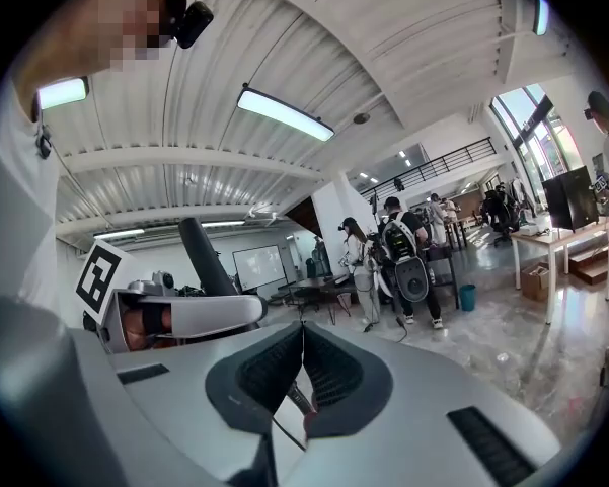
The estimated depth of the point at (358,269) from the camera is 199.1 cm.
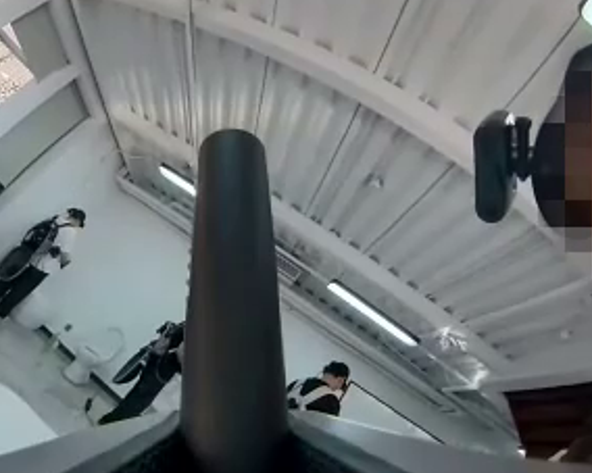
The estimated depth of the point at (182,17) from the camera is 187.5 cm.
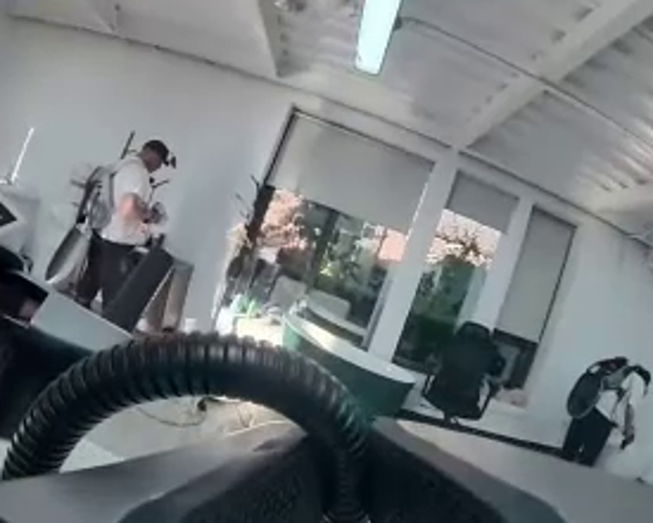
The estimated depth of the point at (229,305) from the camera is 357.1 cm.
